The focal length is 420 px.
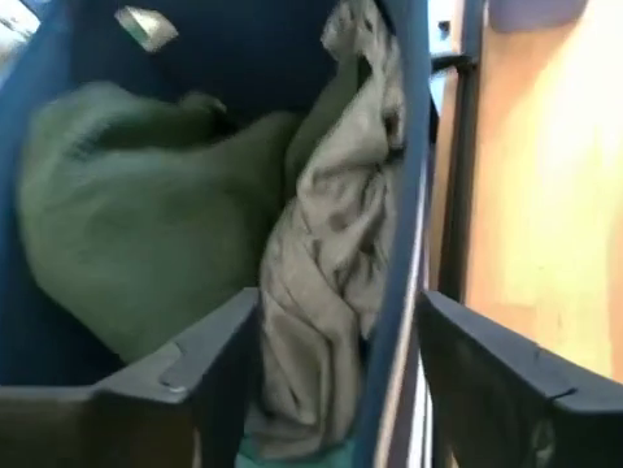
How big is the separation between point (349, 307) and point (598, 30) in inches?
15.59

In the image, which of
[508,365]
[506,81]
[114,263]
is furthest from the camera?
[506,81]

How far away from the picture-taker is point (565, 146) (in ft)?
1.266

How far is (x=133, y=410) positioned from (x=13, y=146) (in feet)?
0.965

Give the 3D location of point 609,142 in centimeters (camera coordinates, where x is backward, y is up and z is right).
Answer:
(-37.1, 7.8, 25.4)

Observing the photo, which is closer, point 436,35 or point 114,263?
point 114,263

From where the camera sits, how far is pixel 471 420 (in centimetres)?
7.7

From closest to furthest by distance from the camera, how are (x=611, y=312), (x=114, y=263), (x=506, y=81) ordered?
(x=114, y=263) → (x=611, y=312) → (x=506, y=81)

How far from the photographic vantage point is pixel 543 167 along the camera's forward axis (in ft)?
1.267

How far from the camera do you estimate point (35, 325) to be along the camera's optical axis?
0.848 feet

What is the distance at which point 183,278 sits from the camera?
0.796 ft

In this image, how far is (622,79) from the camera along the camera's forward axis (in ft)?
1.279

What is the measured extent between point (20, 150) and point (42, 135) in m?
0.017

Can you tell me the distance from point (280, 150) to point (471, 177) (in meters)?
0.196

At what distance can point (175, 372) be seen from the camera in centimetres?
6.3

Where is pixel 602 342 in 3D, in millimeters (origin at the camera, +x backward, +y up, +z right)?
(-308, -77, 207)

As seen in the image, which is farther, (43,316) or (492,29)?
(492,29)

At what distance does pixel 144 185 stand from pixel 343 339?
15.3 cm

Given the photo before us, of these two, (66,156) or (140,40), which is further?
(140,40)

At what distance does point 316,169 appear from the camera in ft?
0.834

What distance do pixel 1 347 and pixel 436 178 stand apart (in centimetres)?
37.4

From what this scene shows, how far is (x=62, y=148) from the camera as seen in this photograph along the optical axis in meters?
0.255

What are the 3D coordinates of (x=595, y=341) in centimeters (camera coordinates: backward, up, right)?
(-31.0, -7.7, 20.3)
